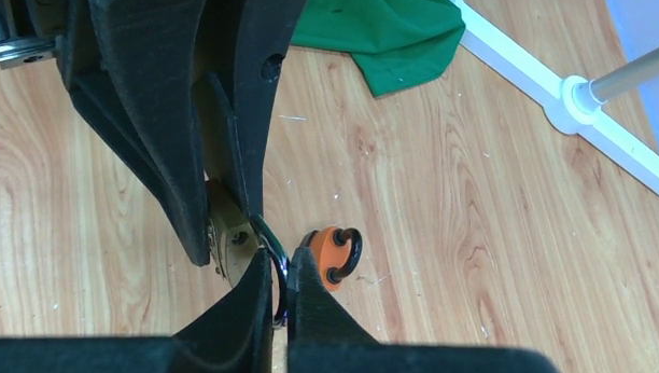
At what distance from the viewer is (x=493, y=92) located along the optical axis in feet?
1.591

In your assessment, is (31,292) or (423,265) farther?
(423,265)

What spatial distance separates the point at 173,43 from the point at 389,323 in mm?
297

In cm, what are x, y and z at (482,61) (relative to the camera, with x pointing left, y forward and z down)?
(-15.9, 49.2, -12.9)

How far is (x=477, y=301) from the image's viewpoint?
395 mm

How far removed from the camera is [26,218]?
26.3 cm

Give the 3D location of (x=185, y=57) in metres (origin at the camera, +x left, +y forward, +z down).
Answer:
(0.033, 0.104, -0.029)

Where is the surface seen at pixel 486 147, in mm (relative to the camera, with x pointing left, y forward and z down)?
(-150, 456, -38)

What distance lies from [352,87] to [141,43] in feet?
1.055

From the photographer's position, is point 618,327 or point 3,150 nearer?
point 3,150

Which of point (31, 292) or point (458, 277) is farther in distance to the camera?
point (458, 277)

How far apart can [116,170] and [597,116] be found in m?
0.474

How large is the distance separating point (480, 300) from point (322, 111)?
20.8 cm

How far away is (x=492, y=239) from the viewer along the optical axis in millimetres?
424

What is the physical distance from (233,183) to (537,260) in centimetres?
37.5

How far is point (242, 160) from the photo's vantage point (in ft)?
0.468

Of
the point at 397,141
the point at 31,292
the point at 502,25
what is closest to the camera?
the point at 31,292

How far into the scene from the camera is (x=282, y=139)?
1.171ft

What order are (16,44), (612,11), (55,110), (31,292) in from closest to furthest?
1. (16,44)
2. (31,292)
3. (55,110)
4. (612,11)

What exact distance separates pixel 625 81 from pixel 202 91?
1.499 feet

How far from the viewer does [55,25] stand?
107 millimetres

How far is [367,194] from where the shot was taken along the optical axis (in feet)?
1.239

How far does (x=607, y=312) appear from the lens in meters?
0.464
